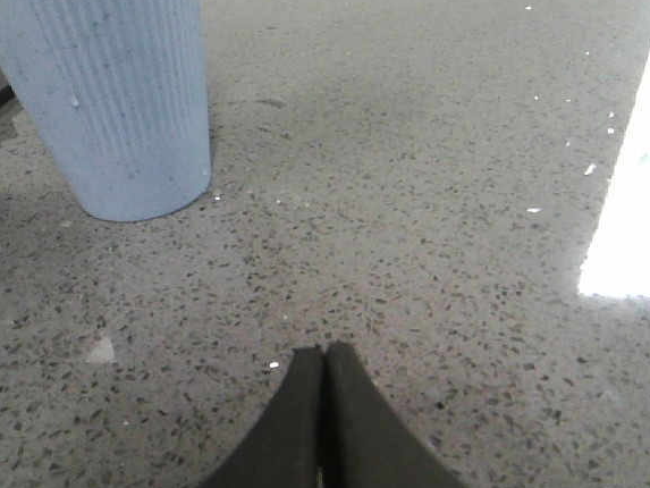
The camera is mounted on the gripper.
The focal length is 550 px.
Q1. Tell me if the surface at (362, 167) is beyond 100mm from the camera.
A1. yes

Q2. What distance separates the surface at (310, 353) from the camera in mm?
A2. 105

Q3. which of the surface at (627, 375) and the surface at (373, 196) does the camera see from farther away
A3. surface at (373, 196)

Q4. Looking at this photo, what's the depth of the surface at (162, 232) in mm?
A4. 218

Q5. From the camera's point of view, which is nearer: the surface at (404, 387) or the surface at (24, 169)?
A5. surface at (404, 387)

